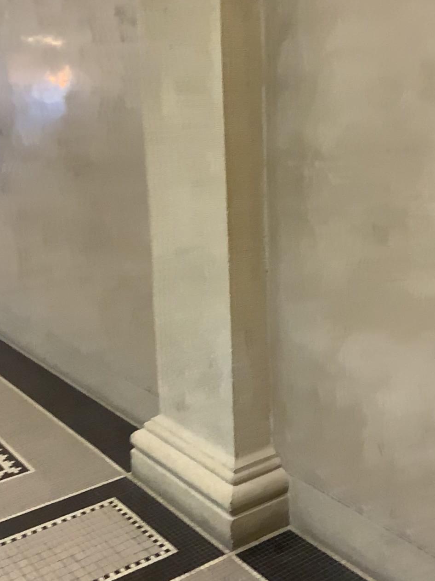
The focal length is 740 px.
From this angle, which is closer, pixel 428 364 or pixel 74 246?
pixel 428 364

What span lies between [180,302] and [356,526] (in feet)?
3.39

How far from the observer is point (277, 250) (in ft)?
8.53

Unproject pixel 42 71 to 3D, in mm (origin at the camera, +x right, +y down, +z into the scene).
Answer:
(-944, -1186, 3955)

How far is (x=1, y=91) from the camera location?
14.7 ft

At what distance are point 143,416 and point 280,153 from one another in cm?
168

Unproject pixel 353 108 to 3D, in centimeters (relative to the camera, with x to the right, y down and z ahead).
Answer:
(41, -55, 219)

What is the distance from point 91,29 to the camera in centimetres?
343

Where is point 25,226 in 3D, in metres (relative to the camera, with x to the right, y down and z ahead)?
(-1.18, -0.40, 4.53)

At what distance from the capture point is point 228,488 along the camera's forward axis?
2.69 m

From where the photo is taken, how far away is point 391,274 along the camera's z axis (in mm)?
2182

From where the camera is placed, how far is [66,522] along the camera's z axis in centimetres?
289

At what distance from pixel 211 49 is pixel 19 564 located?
1.89 metres

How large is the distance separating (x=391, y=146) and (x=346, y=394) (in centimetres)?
84

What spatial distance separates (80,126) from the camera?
12.1 ft

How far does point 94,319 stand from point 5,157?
4.55ft

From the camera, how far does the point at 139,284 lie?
3.46 m

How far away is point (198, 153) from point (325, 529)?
4.61 ft

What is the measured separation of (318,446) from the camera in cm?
260
